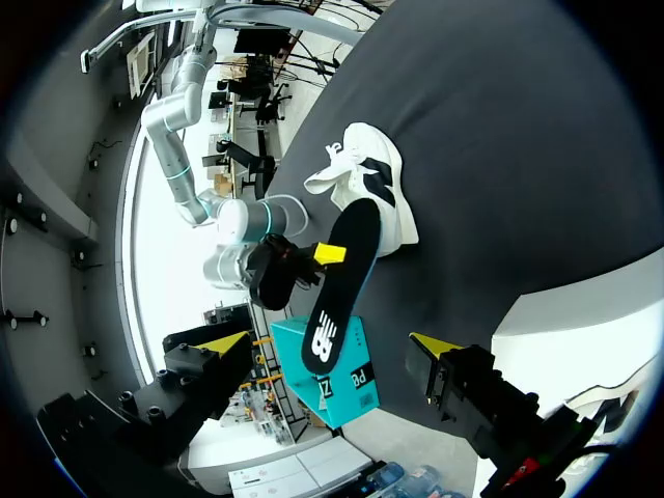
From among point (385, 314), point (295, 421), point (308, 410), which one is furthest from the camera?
point (295, 421)

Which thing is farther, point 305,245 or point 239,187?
point 239,187

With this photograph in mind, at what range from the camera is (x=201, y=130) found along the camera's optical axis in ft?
10.598

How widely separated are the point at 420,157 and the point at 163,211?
12.153 ft

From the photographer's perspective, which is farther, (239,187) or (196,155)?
(196,155)

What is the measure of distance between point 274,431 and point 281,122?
15.658 feet

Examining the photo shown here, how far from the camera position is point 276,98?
2786 millimetres

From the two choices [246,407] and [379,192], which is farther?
[246,407]

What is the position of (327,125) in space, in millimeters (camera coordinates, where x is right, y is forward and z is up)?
(-7, 566, 381)

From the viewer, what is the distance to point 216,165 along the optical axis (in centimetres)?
300.4

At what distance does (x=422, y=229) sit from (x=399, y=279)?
11.5cm

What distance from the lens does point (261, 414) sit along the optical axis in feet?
8.652

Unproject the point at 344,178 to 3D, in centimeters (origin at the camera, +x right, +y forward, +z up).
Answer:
(2.7, 37.0, 13.3)

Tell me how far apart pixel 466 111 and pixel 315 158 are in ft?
1.617

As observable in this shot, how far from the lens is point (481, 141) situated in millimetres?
231

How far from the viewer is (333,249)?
29.9cm

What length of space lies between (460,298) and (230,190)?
3.281 metres

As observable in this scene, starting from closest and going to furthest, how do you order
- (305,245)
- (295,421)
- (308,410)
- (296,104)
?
(305,245), (296,104), (308,410), (295,421)

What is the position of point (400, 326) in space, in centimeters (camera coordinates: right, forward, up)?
(15.1, 43.2, -15.3)

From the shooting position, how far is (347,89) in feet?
1.516

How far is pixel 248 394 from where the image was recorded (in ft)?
8.709

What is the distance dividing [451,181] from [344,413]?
57.5cm

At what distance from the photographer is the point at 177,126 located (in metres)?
0.425
